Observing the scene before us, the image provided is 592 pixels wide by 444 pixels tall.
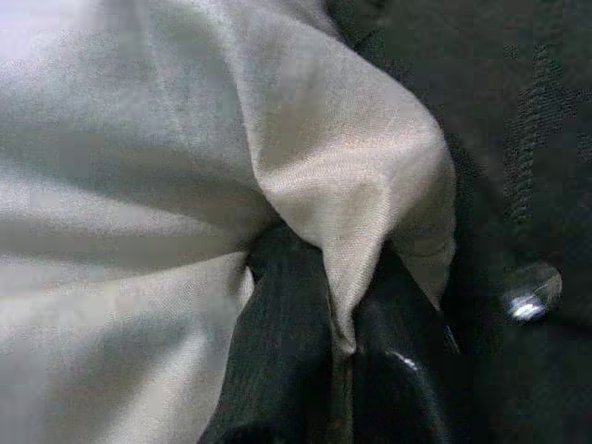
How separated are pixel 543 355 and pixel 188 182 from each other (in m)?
0.100

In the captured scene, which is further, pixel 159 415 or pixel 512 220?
pixel 512 220

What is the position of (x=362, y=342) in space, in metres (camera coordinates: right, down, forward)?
(0.011, 0.020, 0.060)

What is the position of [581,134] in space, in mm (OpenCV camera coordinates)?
(74, -21, 96)

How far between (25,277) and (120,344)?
0.027 metres

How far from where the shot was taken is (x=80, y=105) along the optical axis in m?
0.069

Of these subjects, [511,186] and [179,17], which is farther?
[511,186]

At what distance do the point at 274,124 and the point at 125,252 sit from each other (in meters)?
0.042

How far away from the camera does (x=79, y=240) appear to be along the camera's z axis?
78 mm

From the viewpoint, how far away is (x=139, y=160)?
7.4 centimetres

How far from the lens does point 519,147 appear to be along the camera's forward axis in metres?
0.110

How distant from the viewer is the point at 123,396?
0.227ft

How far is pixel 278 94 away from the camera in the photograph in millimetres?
68

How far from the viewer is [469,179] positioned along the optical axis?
12.6cm

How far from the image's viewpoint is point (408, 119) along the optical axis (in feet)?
0.235

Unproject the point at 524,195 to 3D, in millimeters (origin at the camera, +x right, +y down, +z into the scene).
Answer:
(65, -6, 106)

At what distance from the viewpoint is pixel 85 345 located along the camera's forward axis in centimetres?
6.8

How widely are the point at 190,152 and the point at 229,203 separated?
1.5 centimetres

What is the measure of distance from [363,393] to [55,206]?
0.069 meters

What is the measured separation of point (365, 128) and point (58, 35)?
59 millimetres

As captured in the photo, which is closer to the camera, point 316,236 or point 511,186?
point 316,236
